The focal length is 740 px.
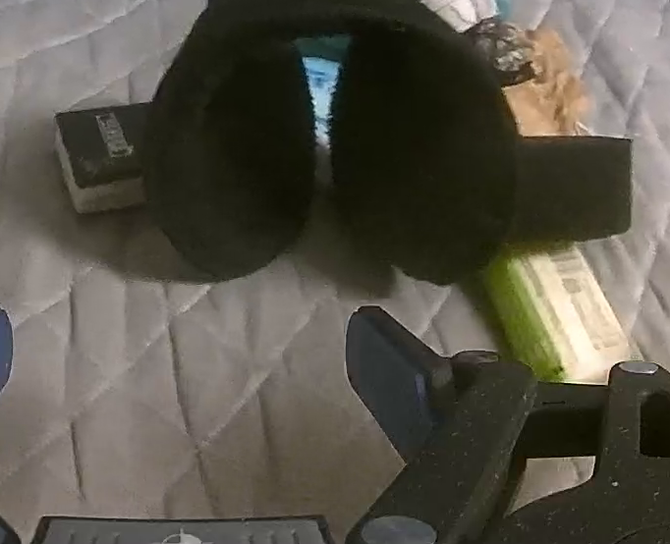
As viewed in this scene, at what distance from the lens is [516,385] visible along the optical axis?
0.098m

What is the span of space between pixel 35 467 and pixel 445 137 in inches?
7.18

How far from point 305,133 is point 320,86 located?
57mm

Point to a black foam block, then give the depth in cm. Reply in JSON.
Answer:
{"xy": [576, 190], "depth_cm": 30.6}

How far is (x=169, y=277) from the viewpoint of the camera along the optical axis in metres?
0.294

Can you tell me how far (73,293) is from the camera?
27.7 cm

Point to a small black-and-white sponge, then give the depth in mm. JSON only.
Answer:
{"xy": [104, 161], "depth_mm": 296}

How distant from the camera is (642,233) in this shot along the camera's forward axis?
1.203 ft

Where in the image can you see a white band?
(459, 2)

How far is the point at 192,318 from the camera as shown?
0.285 metres

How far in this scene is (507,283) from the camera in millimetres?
307

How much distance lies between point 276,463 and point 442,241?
4.13 inches

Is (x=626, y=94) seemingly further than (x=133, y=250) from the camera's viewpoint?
Yes

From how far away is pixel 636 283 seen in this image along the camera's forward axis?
0.347m

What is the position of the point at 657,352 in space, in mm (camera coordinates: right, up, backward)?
(154, -42, -322)

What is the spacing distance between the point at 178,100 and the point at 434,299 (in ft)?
0.487

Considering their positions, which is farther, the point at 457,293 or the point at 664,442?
the point at 457,293

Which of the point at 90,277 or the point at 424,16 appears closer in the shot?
the point at 424,16

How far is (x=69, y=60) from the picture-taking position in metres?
0.363

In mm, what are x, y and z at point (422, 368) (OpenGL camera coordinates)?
(13, -15, -109)

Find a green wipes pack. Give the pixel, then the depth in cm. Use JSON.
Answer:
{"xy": [556, 308], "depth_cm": 29.9}
